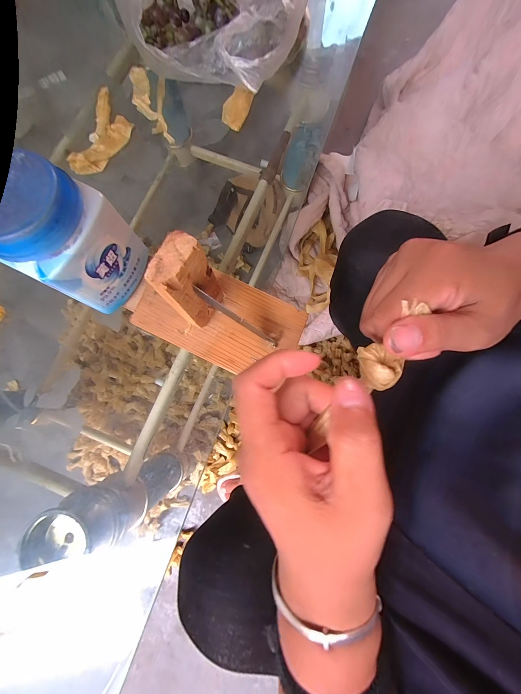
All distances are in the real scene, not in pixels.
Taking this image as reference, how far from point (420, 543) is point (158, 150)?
1.552 feet

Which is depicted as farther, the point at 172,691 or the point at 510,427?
the point at 172,691

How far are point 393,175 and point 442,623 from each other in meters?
0.82

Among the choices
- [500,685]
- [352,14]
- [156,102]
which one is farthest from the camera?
[352,14]

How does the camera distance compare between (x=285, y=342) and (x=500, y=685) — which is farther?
(x=285, y=342)

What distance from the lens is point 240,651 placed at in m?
0.25

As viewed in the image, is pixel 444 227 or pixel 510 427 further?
pixel 444 227

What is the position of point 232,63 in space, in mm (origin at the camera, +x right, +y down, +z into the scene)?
(-29, -295, 285)

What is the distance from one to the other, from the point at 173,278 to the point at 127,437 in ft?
1.94

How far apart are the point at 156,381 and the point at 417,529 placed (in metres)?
0.61

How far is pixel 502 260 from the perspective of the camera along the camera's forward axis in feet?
0.54

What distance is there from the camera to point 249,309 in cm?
27.5

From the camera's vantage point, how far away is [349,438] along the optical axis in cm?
11.1

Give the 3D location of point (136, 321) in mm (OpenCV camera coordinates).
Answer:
(-123, -26, 274)

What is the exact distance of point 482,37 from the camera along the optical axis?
692mm

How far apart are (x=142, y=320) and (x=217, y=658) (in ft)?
1.06

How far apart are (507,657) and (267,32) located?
1.796 feet

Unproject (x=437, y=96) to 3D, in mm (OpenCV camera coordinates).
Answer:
(444, -628, 687)

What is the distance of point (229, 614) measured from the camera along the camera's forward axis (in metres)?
0.25

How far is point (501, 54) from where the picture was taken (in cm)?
63.4

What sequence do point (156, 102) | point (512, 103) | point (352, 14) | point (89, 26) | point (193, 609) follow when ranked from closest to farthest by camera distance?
point (193, 609) → point (156, 102) → point (352, 14) → point (512, 103) → point (89, 26)

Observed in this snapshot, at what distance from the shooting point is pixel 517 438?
0.529ft

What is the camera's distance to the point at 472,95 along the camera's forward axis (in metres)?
0.68
